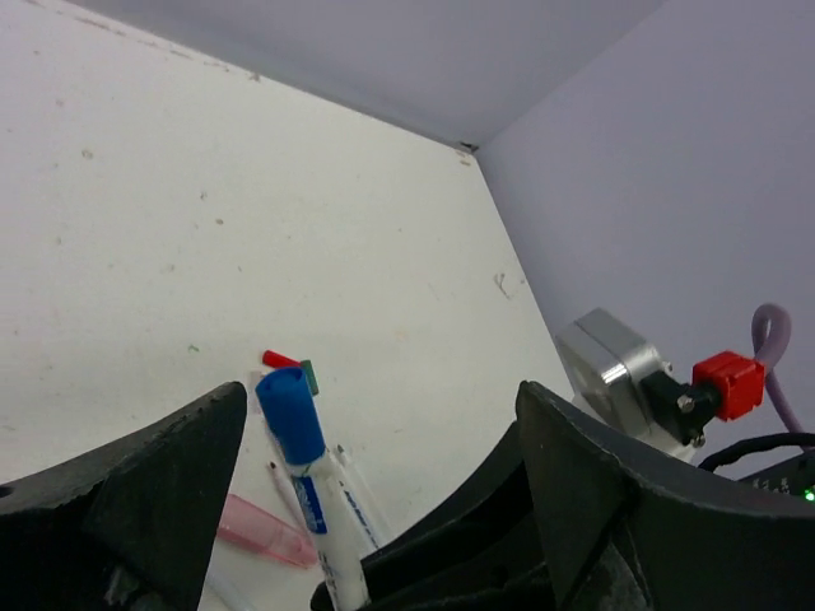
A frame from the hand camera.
Q: how far are the fingertips from the white pen at (x=284, y=395)? Use mm. -> 35
Test item: indicate whether the pink highlighter at (x=247, y=527) is located left or right of the gripper. -> left
From the tips of the fingers, how far forward along the approach axis is the pink highlighter at (x=247, y=527)? Use mm. -> 33
